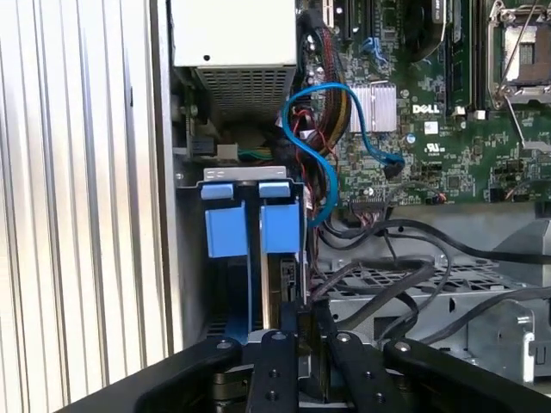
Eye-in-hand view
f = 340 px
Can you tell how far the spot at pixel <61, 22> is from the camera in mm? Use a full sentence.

The spot at pixel <61, 22> has a depth from the camera of 313mm.

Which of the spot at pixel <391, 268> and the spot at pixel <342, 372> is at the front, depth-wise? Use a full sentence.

From the camera's viewpoint, the closer of the spot at pixel <391, 268> and the spot at pixel <342, 372> is the spot at pixel <342, 372>.

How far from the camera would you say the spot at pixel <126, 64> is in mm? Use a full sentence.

The spot at pixel <126, 64> is at a depth of 320mm.

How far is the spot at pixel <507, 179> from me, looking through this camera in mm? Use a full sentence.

The picture puts the spot at pixel <507, 179> at a depth of 333mm.

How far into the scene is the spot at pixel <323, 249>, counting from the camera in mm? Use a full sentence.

The z-distance from the camera to the spot at pixel <323, 249> is 335mm.

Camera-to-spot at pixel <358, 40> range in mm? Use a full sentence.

The spot at pixel <358, 40> appears at a camera distance of 314mm.

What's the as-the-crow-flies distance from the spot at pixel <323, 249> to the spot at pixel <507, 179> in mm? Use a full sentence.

Measured point to point, the spot at pixel <323, 249> and the spot at pixel <507, 179> are 194mm apart.

